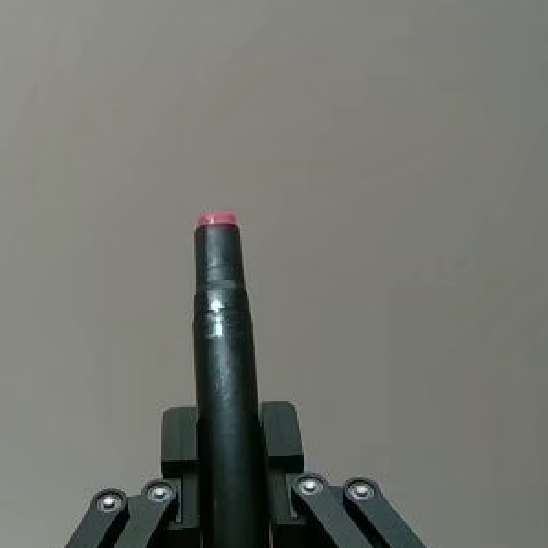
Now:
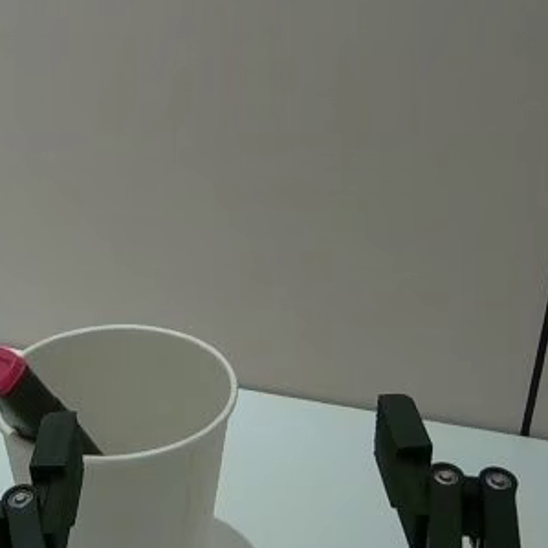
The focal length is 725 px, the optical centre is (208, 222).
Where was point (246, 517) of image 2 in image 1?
out of view
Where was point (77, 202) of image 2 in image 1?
hidden
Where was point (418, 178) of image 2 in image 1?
out of view
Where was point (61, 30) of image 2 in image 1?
[143, 311]
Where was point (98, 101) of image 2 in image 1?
[178, 399]
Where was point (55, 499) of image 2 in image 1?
on the gripper
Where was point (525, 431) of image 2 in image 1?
out of view
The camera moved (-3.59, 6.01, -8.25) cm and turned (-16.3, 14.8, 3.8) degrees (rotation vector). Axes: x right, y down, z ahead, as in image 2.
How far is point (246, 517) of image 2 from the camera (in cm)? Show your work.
Match in image 1: out of view, so can't triangulate
Estimated depth ~ 36.2 cm
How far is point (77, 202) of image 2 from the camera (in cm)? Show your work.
Match in image 1: hidden, so can't triangulate
Estimated depth ~ 44.7 cm
